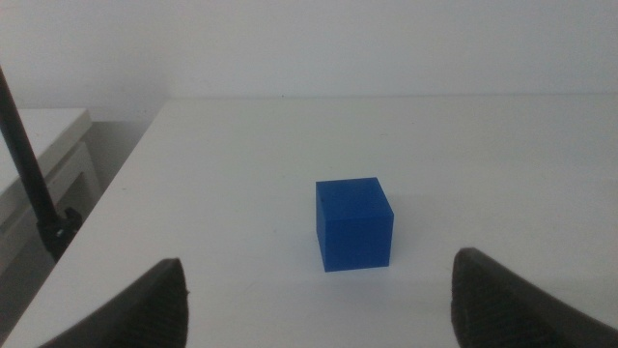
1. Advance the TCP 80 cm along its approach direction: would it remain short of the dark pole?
no
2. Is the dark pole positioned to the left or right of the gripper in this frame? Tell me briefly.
From what I can see, left.
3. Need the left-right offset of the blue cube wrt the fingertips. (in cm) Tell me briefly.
Looks like 2.8 cm to the right.
